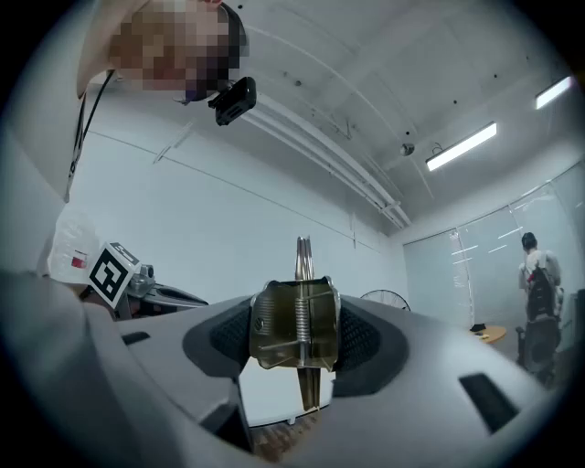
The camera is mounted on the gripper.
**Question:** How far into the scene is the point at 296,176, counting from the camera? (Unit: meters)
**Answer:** About 1.792 meters.

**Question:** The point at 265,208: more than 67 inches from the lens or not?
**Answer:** nope

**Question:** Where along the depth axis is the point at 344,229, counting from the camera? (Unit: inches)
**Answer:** It's about 76.7 inches away.

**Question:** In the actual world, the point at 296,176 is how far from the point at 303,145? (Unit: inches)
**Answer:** I'd say 17.7 inches.

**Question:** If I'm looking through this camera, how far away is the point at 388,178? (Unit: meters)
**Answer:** The camera is 2.199 meters from the point at 388,178.

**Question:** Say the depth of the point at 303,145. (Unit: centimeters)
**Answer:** 141.8 centimeters, roughly.

